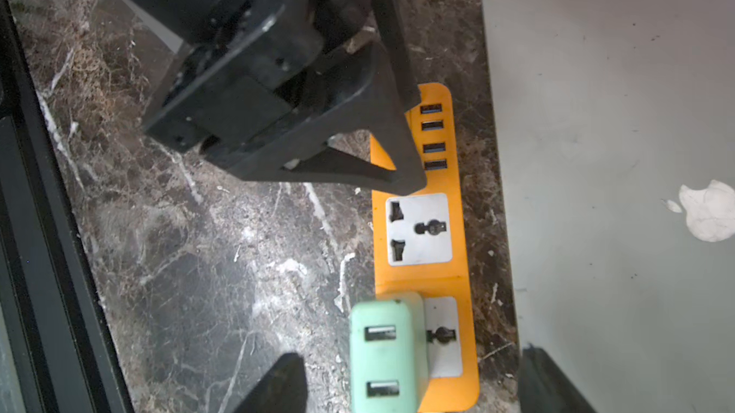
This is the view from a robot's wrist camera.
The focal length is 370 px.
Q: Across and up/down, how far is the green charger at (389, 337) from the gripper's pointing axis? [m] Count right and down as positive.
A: [-0.009, 0.032]
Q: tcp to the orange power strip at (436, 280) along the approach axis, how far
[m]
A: 0.079
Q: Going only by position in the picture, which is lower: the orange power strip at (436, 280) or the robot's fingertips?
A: the robot's fingertips
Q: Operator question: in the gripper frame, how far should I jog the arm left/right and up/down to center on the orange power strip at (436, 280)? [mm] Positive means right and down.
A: [12, 46]
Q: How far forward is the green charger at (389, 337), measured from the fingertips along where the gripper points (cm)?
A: 3.5
